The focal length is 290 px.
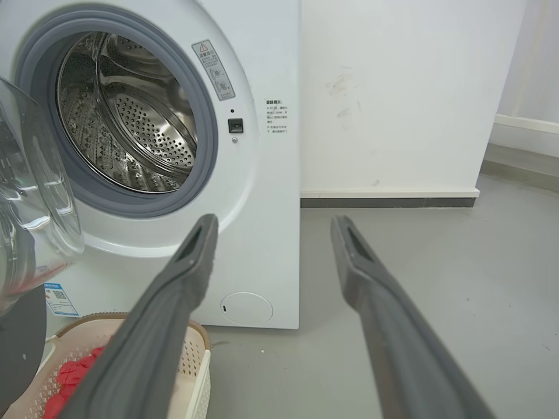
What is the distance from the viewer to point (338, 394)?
563 millimetres

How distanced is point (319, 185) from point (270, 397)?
74.5cm

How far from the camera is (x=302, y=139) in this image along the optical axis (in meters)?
1.037

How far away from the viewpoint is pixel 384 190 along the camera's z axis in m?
1.115

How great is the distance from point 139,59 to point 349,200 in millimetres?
837

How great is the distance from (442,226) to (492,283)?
27.5 centimetres

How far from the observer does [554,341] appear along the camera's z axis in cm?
63.9

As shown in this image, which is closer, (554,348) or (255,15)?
(255,15)

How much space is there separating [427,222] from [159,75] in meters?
0.993

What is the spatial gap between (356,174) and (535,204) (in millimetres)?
726

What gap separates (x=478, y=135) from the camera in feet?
3.289

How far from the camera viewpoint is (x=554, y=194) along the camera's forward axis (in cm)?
120.4

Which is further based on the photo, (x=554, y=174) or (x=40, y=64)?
(x=554, y=174)

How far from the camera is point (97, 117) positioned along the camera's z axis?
2.508ft

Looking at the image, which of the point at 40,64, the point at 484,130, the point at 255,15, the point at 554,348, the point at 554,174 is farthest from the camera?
the point at 554,174

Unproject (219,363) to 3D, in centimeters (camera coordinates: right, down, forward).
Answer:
(-13.2, 33.4, 62.2)

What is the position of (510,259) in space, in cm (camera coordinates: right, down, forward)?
(69.3, 14.9, 87.7)

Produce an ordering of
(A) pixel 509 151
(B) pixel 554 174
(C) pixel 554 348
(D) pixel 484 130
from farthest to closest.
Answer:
(A) pixel 509 151
(B) pixel 554 174
(D) pixel 484 130
(C) pixel 554 348

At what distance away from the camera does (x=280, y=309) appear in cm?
62.5

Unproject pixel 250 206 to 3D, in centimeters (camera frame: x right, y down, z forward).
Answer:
(-5.2, -0.6, 49.1)

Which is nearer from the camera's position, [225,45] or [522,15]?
[225,45]

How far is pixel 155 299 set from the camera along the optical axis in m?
0.077

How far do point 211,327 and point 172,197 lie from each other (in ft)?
1.183
